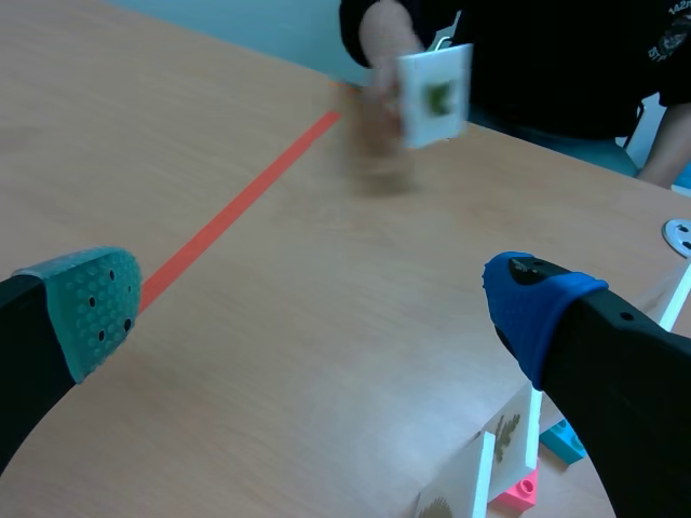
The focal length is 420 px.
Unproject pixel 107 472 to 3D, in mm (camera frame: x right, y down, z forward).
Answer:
(-160, 141, 272)

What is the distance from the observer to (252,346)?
0.342m

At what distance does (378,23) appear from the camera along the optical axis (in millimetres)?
504

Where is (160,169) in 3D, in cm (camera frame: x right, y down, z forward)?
(-21.4, -9.7, 46.9)

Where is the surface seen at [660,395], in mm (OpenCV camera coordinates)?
(47, 21, 64)

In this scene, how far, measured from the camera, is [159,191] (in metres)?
0.446

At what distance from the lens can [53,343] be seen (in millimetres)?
85

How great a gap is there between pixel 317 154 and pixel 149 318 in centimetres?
27.5

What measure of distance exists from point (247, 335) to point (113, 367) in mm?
102

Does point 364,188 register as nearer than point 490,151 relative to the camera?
Yes

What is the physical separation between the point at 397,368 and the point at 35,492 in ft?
0.838

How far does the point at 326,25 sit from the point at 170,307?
0.954m

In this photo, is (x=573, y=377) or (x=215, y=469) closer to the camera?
(x=573, y=377)

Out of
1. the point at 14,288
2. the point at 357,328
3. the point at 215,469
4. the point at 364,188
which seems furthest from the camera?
the point at 364,188

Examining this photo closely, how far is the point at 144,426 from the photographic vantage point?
29.3cm

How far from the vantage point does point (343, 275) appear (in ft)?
1.311

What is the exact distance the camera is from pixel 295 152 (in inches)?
20.26

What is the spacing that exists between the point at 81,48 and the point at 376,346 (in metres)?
0.643

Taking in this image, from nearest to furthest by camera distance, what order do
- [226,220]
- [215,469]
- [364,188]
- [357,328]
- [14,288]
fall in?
[14,288] → [215,469] → [357,328] → [226,220] → [364,188]

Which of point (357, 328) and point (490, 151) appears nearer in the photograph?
point (357, 328)

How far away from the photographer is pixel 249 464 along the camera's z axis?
0.285 metres

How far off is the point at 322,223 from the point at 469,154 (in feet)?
0.770

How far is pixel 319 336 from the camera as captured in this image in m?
0.354
